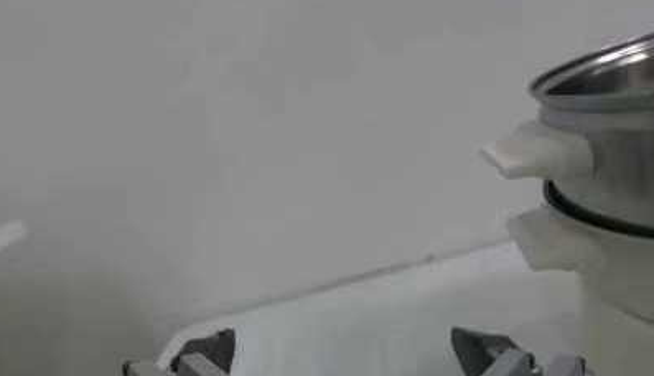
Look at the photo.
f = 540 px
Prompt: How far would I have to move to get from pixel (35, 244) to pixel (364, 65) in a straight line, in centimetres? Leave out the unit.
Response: 48.7

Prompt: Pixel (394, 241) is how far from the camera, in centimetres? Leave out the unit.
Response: 69.5

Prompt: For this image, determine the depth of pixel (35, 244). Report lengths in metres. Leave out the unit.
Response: 0.703

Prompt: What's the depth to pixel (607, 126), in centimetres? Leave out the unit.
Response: 27.4

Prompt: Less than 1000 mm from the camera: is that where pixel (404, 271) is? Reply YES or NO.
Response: YES

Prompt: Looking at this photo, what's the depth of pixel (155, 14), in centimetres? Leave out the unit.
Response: 63.4

